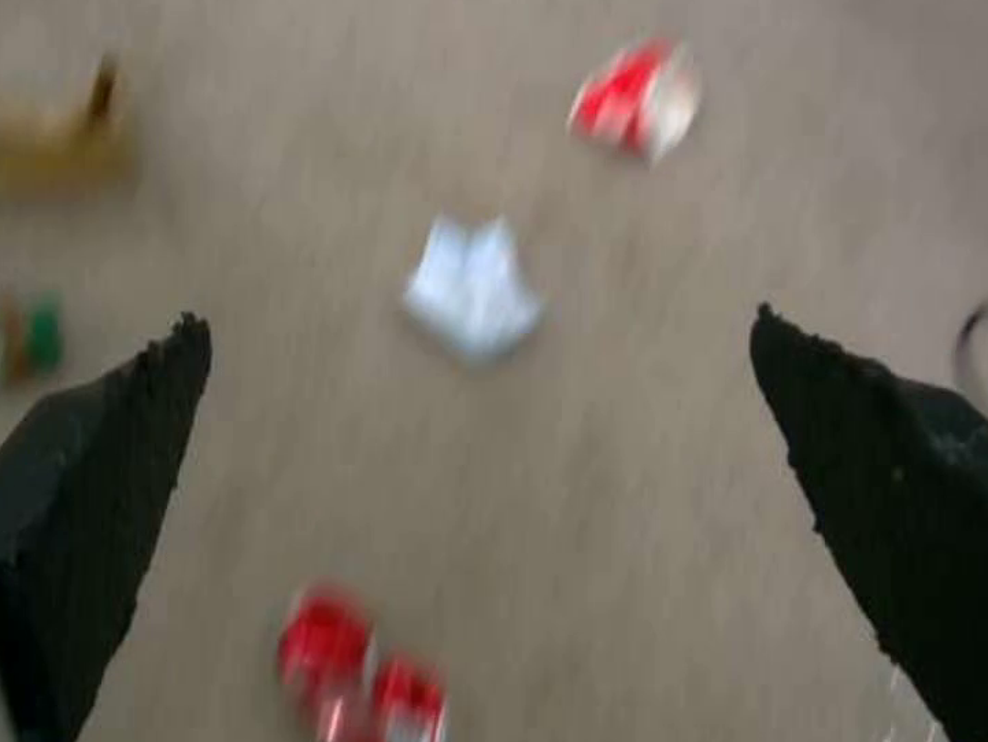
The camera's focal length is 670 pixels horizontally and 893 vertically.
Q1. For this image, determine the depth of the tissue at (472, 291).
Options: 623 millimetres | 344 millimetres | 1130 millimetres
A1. 623 millimetres

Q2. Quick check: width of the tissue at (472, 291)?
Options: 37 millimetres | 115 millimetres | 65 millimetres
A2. 115 millimetres

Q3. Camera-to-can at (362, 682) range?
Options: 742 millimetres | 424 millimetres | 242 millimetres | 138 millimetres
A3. 424 millimetres

